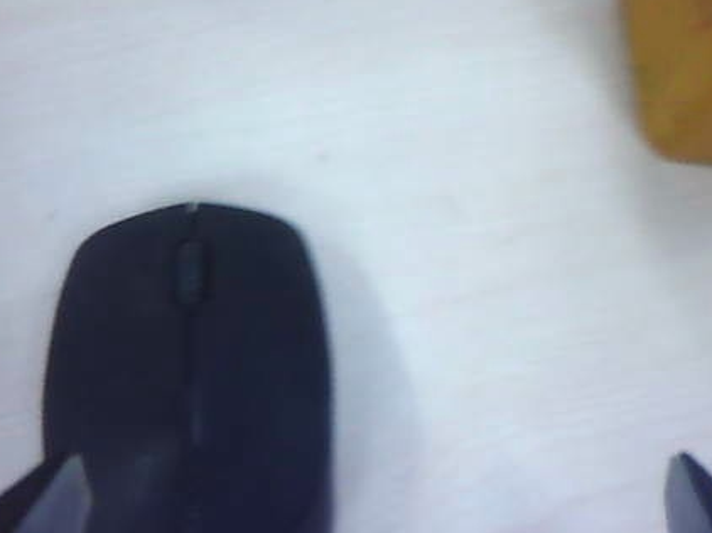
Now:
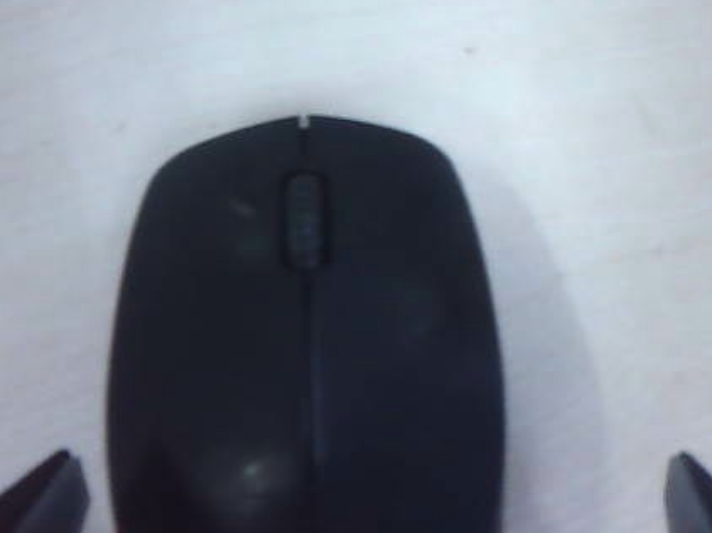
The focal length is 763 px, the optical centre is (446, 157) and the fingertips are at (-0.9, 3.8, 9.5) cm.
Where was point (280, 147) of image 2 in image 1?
[176, 223]
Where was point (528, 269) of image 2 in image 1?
[361, 314]
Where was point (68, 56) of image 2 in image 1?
[10, 163]
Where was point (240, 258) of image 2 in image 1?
[143, 300]
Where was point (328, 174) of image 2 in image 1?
[211, 241]
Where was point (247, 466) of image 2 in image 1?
[141, 460]
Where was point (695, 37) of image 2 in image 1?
[488, 148]
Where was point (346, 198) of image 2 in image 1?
[222, 257]
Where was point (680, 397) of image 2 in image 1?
[472, 404]
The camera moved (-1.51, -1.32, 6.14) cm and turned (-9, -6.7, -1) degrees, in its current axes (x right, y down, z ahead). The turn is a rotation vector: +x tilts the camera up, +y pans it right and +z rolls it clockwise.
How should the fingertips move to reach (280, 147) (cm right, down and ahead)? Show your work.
Match in image 1: (176, 223)
Lens distortion: small
With the camera's turn undone = (176, 223) rotated by (9, 6.7, 1) degrees = (273, 99)
Shift in y = 99 − 147 = -48 px
Pixels from centre = 99 − 157 = -58 px
Depth = (focal length × move down − pixels from centre × move ahead) / shift = (763 × (-1.32) − (-58) × 6.14) / (-48) = (-1007.16 − (-356.12)) / (-48) = -651.04 / (-48) = 13.6 cm
Right of the camera = (x − centre x) × depth / focal length = (280 − 446) × 13.6 / 763 = -3.0 cm
Down from the camera = (y − centre y) × depth / focal length = (147 − 157) × 13.6 / 763 = -0.2 cm
Offset = (right, down, depth) − fingertips = (-3.0, -0.2, 13.6) − (-0.9, 3.8, 9.5) = (-2.1, -4.0, 4.1) cm
Would the fingertips close on that exact spot? no
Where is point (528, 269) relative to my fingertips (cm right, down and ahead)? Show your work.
Match in image 1: (361, 314)
Lens distortion: small
With the camera's turn undone = (361, 314) rotated by (9, 6.7, 1) degrees = (450, 191)
Shift in x = 450 − 528 = -78 px
Pixels from centre = 450 − 446 = 4 px
Depth = (focal length × move right − pixels from centre × move ahead) / shift = (763 × (-1.51) − 4 × 6.14) / (-78) = (-1152.13 − 24.56) / (-78) = -1176.69 / (-78) = 15.1 cm
Right of the camera = (x − centre x) × depth / focal length = (528 − 446) × 15.1 / 763 = 1.6 cm
Down from the camera = (y − centre y) × depth / focal length = (269 − 157) × 15.1 / 763 = 2.2 cm
Offset = (right, down, depth) − fingertips = (1.6, 2.2, 15.1) − (-0.9, 3.8, 9.5) = (2.5, -1.6, 5.6) cm
Would the fingertips close on that exact spot? no
